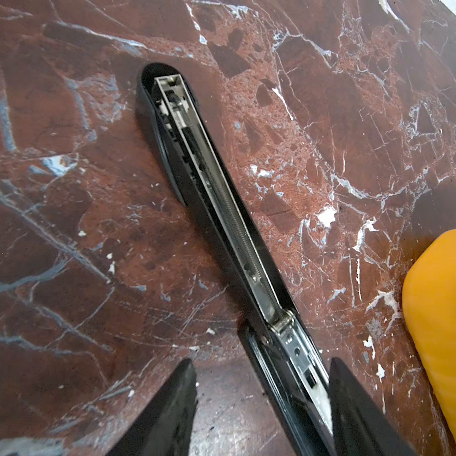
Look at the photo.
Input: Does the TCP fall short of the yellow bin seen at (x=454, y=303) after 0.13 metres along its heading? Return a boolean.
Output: false
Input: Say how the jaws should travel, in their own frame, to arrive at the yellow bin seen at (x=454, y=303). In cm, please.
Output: The fingertips will meet the yellow bin seen at (x=454, y=303) after a gripper-frame move of 14.1 centimetres right, 4.1 centimetres down and 7.9 centimetres forward.
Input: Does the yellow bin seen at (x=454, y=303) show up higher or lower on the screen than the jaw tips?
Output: The yellow bin seen at (x=454, y=303) is higher in the picture.
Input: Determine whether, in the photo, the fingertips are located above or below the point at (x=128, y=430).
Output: The fingertips appear above the point at (x=128, y=430) in the photo.
